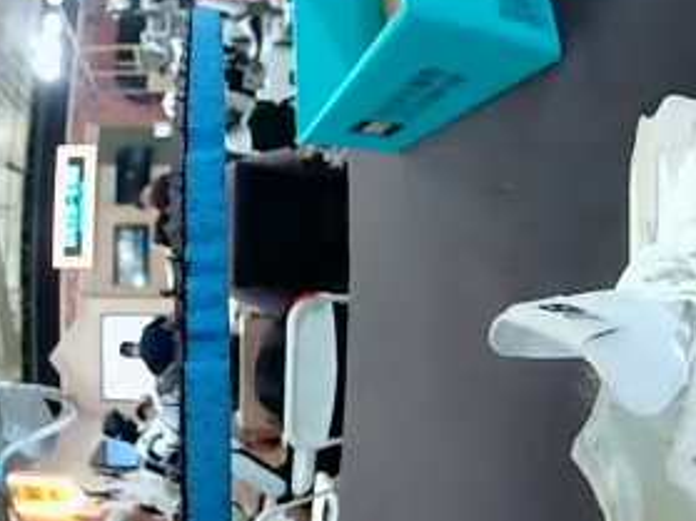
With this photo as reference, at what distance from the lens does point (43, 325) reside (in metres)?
6.161

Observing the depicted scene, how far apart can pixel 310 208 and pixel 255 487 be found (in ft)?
6.981

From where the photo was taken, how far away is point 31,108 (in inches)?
229.84

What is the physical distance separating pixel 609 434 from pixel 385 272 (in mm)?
570

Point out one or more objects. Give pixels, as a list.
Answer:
- insole (203,300)
- shoe (692,395)

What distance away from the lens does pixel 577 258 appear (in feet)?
1.250

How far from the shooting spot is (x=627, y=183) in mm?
327

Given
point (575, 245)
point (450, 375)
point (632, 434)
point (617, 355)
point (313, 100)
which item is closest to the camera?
point (617, 355)

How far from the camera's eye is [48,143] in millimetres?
5982

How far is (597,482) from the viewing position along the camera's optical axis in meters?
0.209

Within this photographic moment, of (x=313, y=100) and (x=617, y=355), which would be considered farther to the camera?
(x=313, y=100)

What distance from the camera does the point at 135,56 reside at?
5892 mm

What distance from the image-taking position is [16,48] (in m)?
5.315

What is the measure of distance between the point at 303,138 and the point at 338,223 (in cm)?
122.6

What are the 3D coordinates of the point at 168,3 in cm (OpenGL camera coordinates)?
(-133.5, 218.4, -381.9)

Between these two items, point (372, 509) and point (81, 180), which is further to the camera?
point (81, 180)

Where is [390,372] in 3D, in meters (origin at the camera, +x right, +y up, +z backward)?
(0.063, -0.157, -0.737)

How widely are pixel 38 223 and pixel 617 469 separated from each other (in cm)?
719.5
